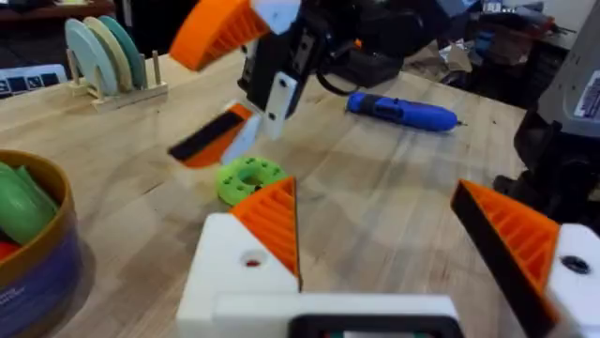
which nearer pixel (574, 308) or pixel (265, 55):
Pixel (574, 308).
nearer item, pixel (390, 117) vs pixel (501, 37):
Pixel (390, 117).
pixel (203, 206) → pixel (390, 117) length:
40.3 cm.
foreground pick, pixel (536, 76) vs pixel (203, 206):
Pixel (203, 206).
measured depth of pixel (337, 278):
34.3 cm.
